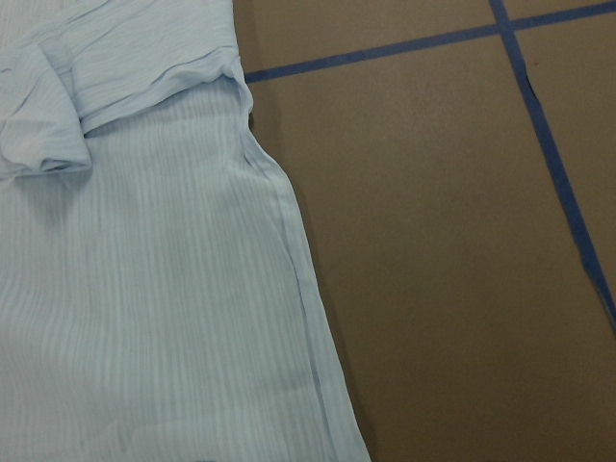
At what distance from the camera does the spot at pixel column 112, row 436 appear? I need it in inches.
10.5
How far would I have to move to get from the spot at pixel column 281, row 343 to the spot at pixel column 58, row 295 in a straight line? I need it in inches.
6.3
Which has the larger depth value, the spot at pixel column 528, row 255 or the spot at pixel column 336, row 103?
spot at pixel column 336, row 103
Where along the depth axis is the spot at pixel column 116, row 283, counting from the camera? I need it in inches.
11.9
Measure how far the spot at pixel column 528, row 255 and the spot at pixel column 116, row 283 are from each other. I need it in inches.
10.6
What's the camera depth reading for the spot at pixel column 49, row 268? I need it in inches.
12.3
